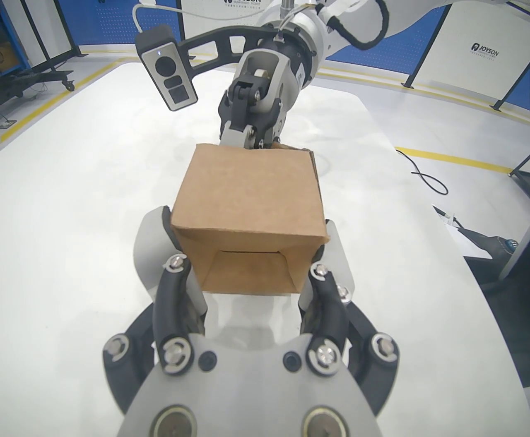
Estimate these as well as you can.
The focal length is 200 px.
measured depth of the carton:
0.110 metres.
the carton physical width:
0.075 metres.
